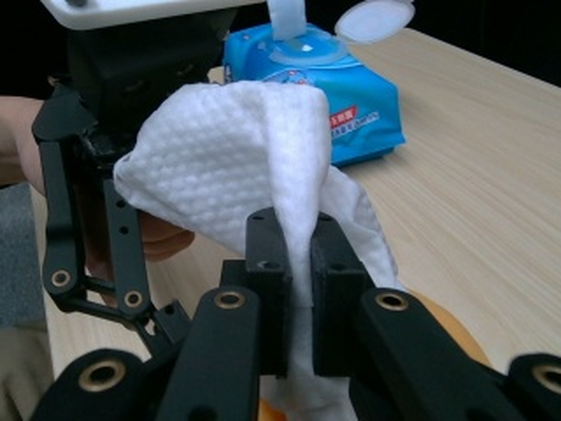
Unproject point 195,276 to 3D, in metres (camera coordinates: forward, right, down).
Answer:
(0.270, -0.061, 0.047)

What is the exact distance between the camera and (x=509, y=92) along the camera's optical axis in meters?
0.486

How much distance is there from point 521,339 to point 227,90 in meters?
0.242

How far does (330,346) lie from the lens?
0.256ft

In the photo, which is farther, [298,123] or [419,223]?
[419,223]

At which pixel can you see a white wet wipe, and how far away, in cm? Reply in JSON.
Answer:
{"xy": [265, 165], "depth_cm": 10.6}

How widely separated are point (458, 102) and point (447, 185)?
0.546ft

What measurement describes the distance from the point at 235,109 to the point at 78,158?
0.257 feet

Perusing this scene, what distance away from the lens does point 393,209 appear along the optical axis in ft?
1.068

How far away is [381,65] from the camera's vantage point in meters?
0.540

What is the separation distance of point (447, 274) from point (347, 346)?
22.5cm

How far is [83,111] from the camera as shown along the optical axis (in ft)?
0.450

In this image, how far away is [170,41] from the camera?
0.126 meters

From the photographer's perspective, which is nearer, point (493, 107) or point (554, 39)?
point (493, 107)

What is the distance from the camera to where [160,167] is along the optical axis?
10.5cm

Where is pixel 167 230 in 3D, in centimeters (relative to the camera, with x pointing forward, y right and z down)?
(17.7, -5.4, 1.0)

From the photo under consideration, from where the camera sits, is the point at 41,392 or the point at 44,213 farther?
the point at 44,213

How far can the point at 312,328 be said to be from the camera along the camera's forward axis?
0.274 ft
